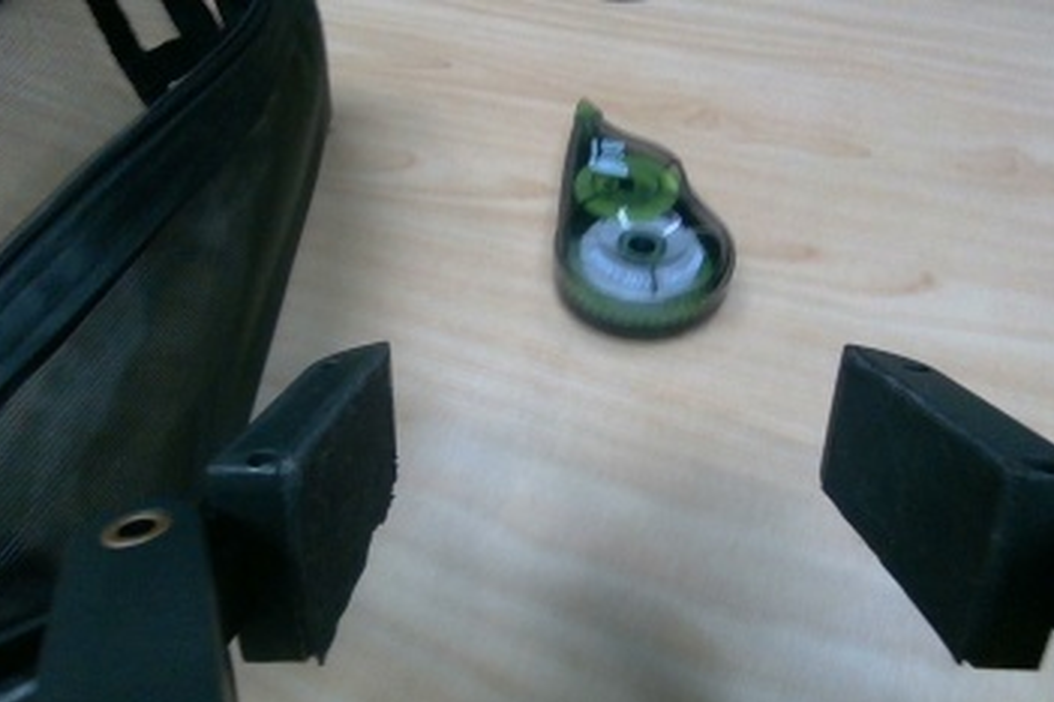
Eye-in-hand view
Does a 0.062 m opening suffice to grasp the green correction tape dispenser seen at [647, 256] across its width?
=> Yep
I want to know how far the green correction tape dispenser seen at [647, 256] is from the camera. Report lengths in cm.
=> 17 cm
